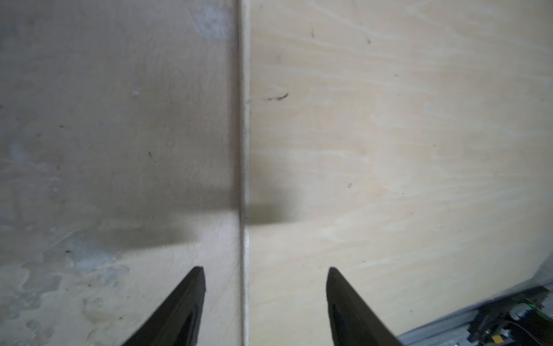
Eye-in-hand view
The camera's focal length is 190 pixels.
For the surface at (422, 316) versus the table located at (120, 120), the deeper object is the surface at (422, 316).
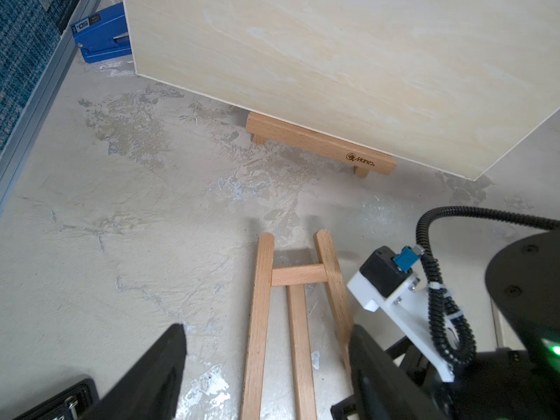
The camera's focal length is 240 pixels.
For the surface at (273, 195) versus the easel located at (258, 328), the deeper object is the surface at (273, 195).
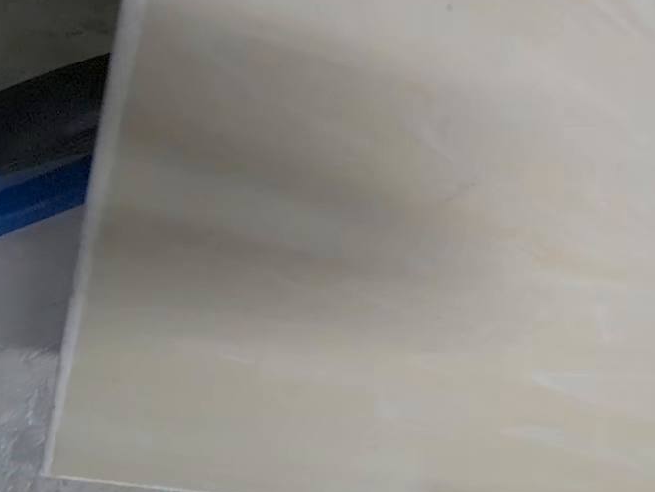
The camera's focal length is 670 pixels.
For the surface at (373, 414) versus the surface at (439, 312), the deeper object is the surface at (373, 414).
